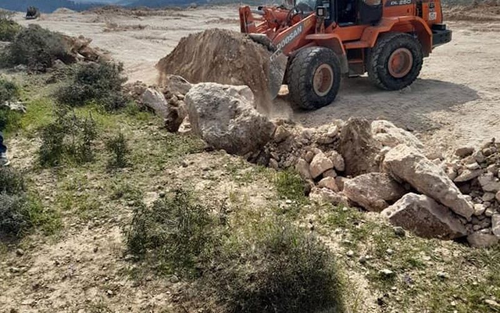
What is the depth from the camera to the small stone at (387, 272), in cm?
351.4
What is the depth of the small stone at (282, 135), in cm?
619.5
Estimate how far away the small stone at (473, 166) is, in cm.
519.5
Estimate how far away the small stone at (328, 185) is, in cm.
521.9
